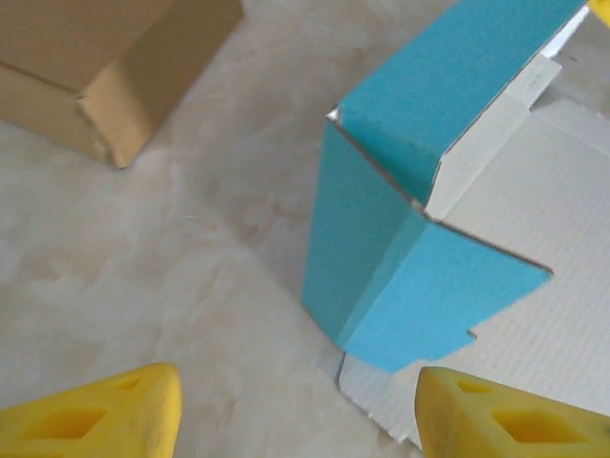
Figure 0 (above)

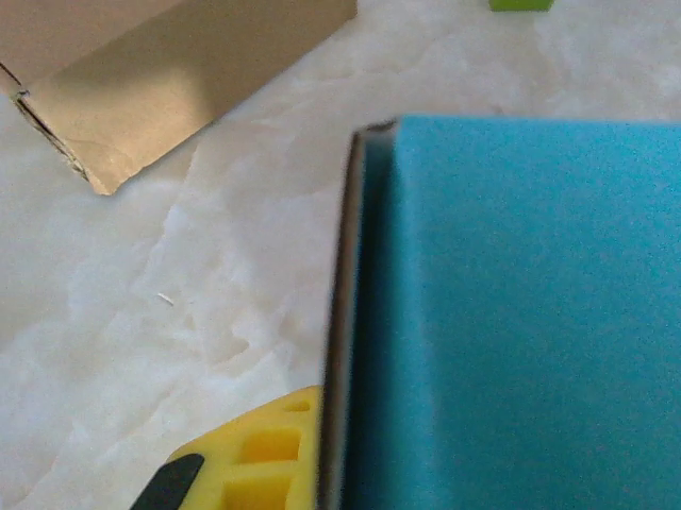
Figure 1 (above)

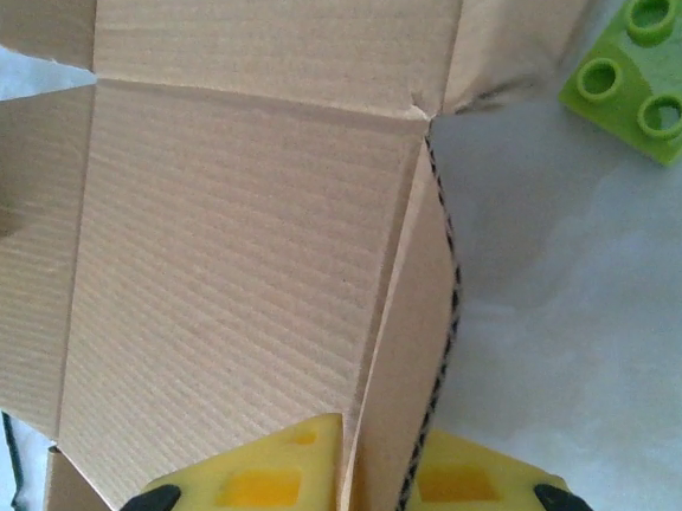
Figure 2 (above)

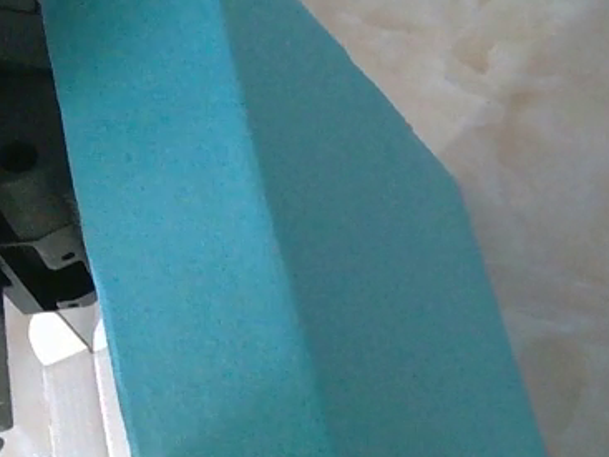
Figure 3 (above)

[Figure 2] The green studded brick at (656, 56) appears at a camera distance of 10.1 centimetres.
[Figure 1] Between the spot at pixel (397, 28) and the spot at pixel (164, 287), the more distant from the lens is the spot at pixel (397, 28).
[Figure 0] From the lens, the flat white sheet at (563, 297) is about 21.2 centimetres away.
